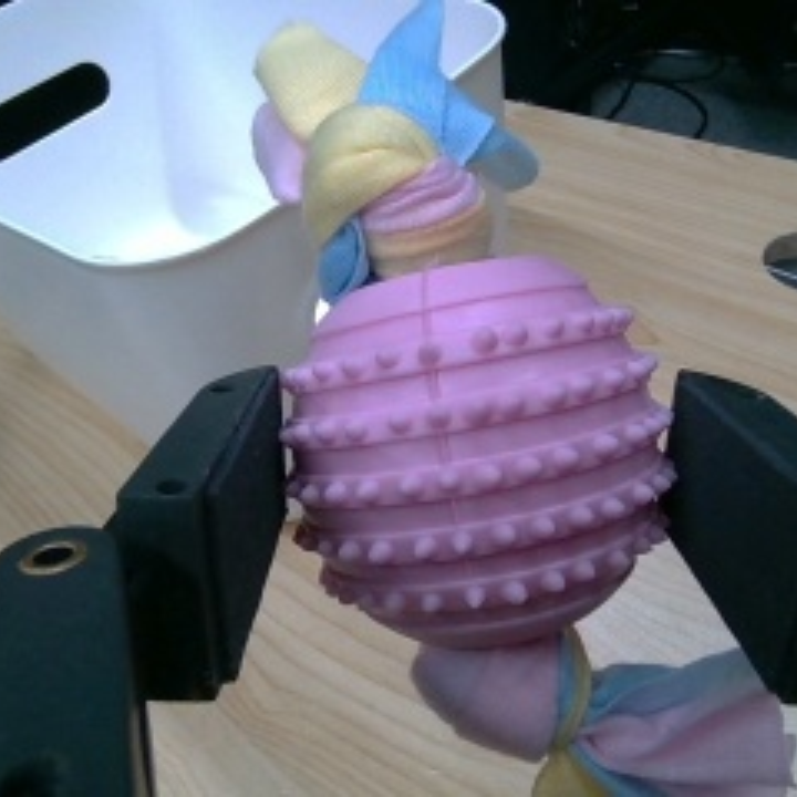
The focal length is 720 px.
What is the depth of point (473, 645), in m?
0.090
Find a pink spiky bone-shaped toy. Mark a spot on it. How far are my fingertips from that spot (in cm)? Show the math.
Where the fingertips would meet: at (474, 440), depth: about 11.2 cm
Pink spiky bone-shaped toy: at (479, 423), depth: about 8.2 cm
Forward = object depth - fingertip depth = 8.2 - 11.2 = -3.0 cm
Right of the fingertips: about -0.2 cm
Down from the fingertips: about -0.4 cm
Total distance = sqrt(forward^2 + right^2 + down^2) = sqrt((-3.0)^2 + (-0.2)^2 + (-0.4)^2) = 3.0 cm
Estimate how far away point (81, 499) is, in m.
0.332
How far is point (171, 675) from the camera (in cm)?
7.4
